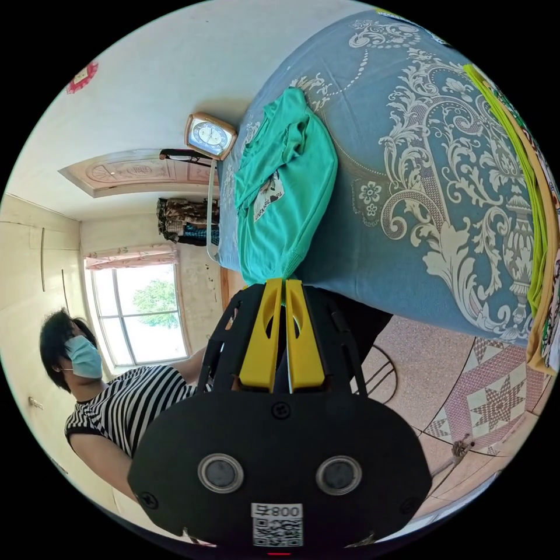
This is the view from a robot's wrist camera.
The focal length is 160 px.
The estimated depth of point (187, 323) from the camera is 342.3 centimeters.
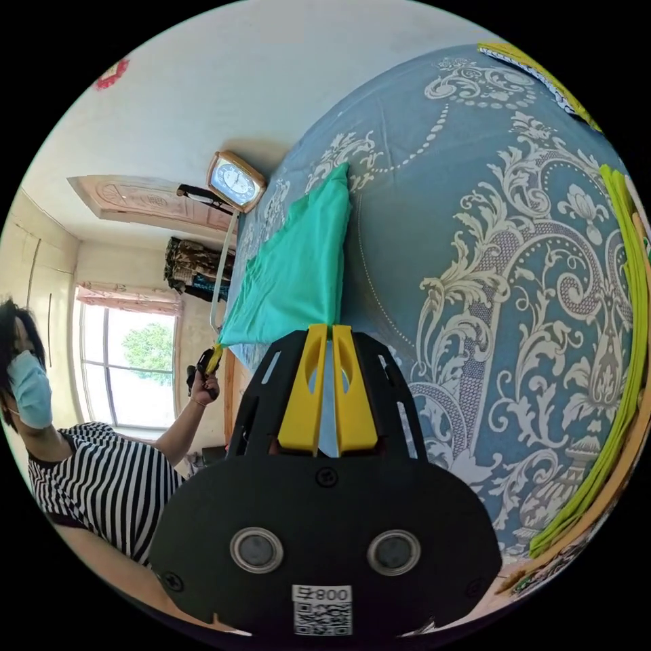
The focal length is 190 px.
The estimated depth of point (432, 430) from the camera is 15.8 centimeters.
